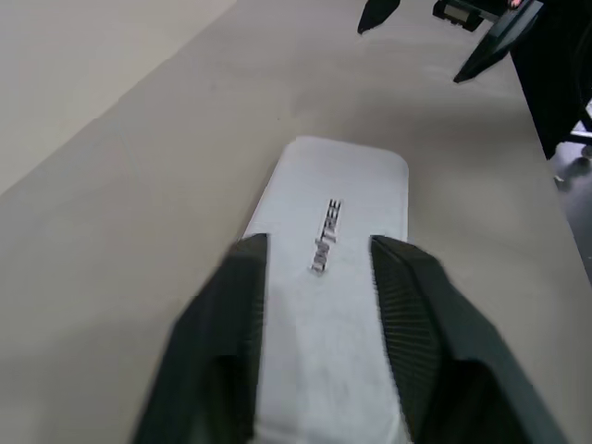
camera-to-point x=134, y=91 minus camera-to-point x=300, y=210, in millimetres?

119

Quick one: depth of point x=264, y=244, in millimetres?

93

what depth is point x=554, y=213 at
Give it in millimetres.

240

State how much farther from the camera point x=143, y=82 is than point x=412, y=259. Give it in millimetres.

241

